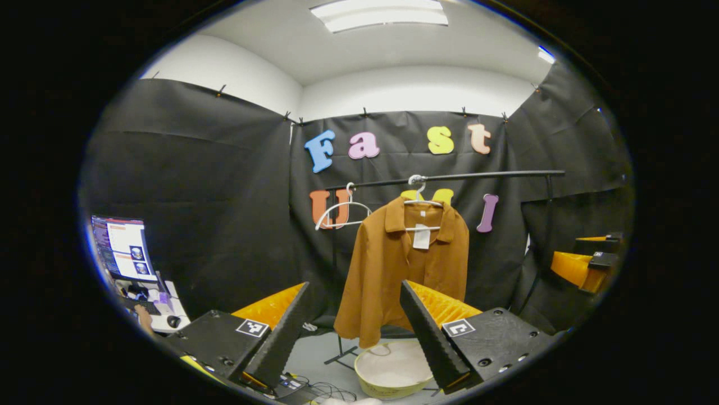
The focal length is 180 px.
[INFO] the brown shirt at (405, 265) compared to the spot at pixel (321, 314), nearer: the brown shirt at (405, 265)
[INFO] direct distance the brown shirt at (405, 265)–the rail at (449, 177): 0.330 m
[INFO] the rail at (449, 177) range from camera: 0.453 m
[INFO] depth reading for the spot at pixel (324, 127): 1.225 m
